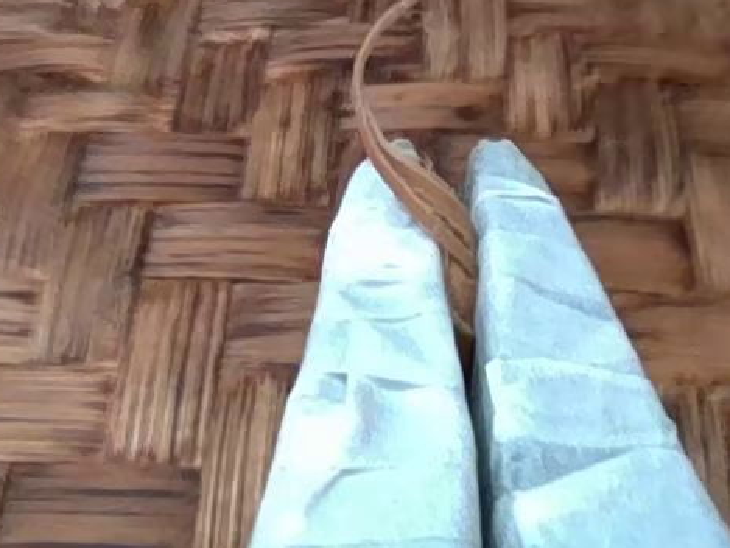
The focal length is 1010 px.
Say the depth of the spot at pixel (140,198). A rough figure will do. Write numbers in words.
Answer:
One hundred fifty-three millimetres
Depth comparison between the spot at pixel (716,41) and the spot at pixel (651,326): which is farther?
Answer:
The spot at pixel (716,41)
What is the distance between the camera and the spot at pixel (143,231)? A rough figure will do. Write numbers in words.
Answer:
One hundred fifty millimetres
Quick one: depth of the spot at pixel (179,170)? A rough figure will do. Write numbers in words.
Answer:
One hundred fifty-five millimetres
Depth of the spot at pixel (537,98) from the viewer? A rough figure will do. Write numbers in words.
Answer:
One hundred fifty-nine millimetres
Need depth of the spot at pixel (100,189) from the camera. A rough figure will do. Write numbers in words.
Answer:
One hundred fifty-four millimetres
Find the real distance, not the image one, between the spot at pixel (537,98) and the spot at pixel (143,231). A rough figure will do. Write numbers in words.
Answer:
Sixty-five millimetres
